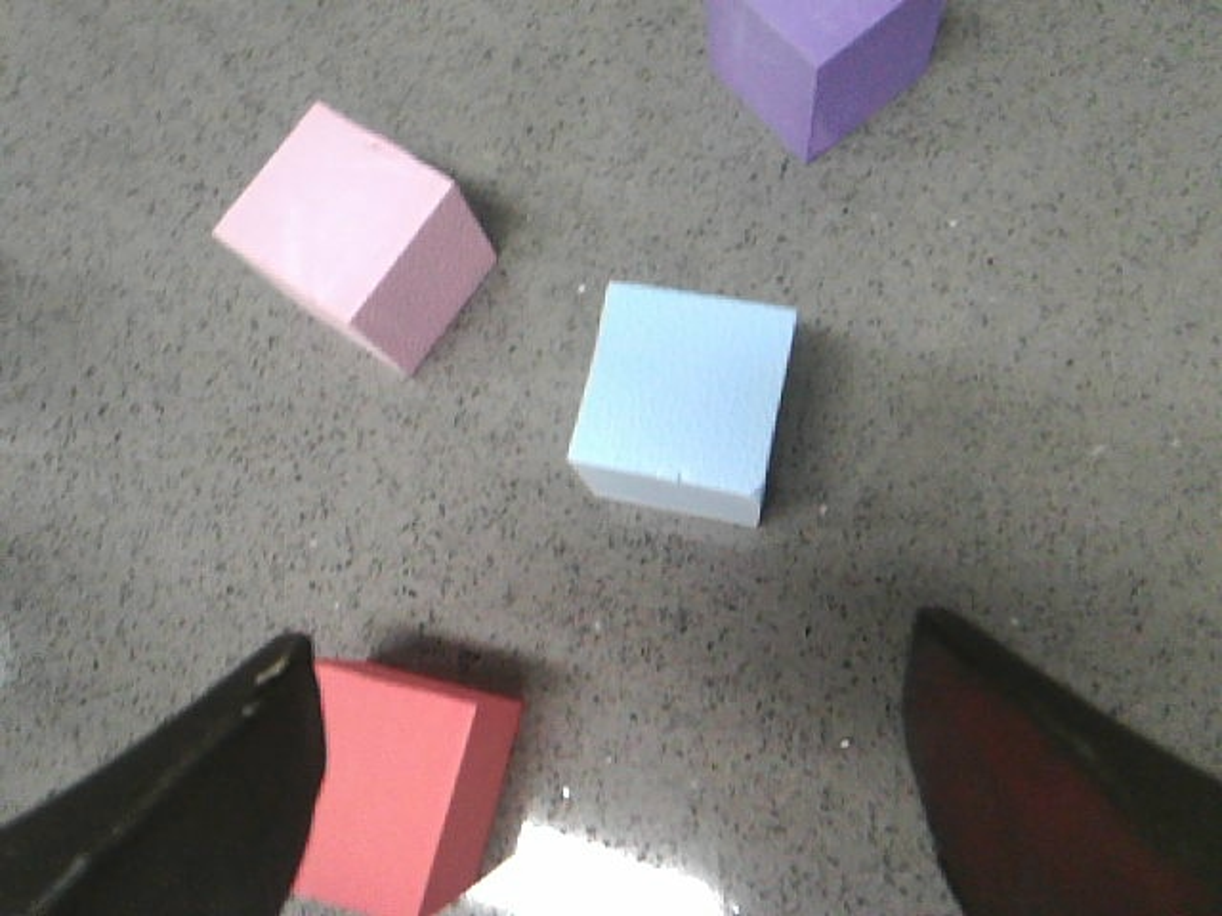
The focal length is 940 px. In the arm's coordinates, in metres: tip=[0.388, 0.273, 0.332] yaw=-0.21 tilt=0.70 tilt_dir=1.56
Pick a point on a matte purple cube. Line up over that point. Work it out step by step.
Matte purple cube: pixel (812, 65)
Spot straight below the gripper: (732, 728)
Error right in the picture ≈ 0.042 m
Error up in the picture ≈ 0.203 m
Picture right, in the arm's axes = (cos(yaw), sin(yaw)) = (cos(-0.21), sin(-0.21)) = (0.978, -0.208)
Picture up, in the arm's axes = (-sin(yaw), cos(yaw)) = (0.208, 0.978)
Move = error right × picture right + error up × picture up = 0.042 × (0.978, -0.208) + 0.203 × (0.208, 0.978) = (0.083, 0.190) m
Goal = tip + move = (0.388, 0.273) + (0.083, 0.190) = (0.471, 0.463) m
Distance to move = √(0.083² + 0.190²) = 0.207 m
Lined up already (within 0.02 m)? 0.207 ≥ 0.02, so no
